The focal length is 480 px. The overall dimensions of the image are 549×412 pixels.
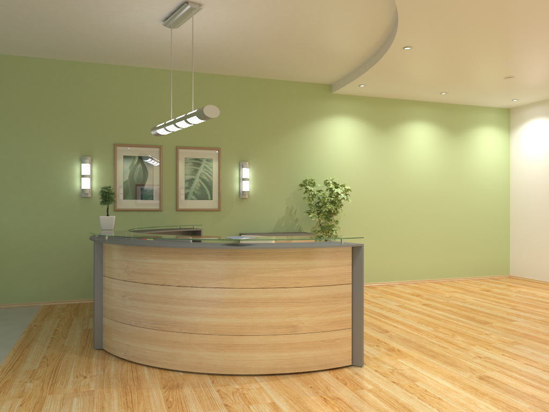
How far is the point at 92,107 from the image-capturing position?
694 centimetres

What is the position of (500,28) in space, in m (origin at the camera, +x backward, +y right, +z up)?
(-5.20, 2.47, 1.94)

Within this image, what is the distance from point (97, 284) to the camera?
15.2 feet

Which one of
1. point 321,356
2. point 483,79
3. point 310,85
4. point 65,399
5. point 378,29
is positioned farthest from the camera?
point 310,85

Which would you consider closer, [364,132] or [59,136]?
[59,136]

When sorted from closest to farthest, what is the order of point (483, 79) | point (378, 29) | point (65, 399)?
point (65, 399) → point (378, 29) → point (483, 79)

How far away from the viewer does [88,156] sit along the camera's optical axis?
6.89 meters

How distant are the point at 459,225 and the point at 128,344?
22.5 ft

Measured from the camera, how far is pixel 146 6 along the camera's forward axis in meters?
5.00

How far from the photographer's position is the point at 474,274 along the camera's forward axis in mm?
9153

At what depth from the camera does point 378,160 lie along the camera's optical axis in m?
8.47

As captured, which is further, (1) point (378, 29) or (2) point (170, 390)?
(1) point (378, 29)

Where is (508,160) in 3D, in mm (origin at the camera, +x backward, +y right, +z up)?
(-9428, 4641, 898)

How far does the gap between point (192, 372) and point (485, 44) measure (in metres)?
4.95

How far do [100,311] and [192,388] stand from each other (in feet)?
4.92

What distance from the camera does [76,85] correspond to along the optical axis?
6873mm

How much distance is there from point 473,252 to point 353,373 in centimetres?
608

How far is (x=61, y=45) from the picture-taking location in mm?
6219

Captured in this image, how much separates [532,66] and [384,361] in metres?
4.80

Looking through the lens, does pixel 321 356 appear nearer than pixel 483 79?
Yes

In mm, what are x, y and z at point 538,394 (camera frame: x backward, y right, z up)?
(-3553, 1973, -1408)

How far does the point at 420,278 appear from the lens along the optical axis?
8.76 metres

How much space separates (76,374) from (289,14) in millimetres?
4129
